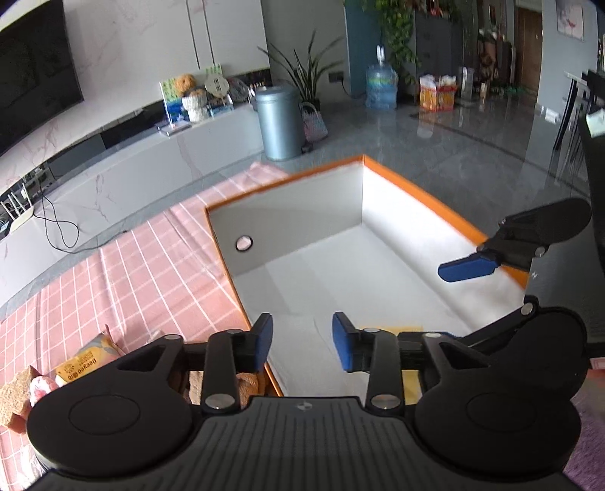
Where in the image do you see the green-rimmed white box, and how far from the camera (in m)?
I can't tell, because I don't see any green-rimmed white box.

Find the grey bin. Give the pixel, then the depth in m.
(x=280, y=125), 1.416 metres

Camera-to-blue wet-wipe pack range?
The camera can't see the blue wet-wipe pack from here.

Where in the image do you see a low white cabinet, and how far from the camera (in m)?
(x=132, y=166), 1.209 metres

Compute the depth of point (x=280, y=158) in camera coordinates.
In camera coordinates, point (x=280, y=158) has a depth of 1.569 metres.

Roughly how far is point (x=354, y=20) from the pink checked tablecloth at (x=132, y=264) in the actual scene?
distance from point (x=354, y=20) to the pink checked tablecloth at (x=132, y=264) is roughly 2.431 metres

How far away does point (x=294, y=378) sit from the point where this was shot?
The camera sees point (x=294, y=378) at a depth of 0.259 metres.

